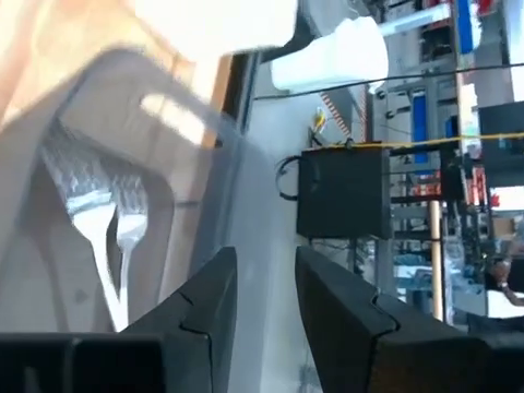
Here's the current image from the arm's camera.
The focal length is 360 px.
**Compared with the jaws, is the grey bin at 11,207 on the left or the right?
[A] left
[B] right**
A

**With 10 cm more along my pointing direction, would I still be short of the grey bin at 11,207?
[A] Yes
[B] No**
B

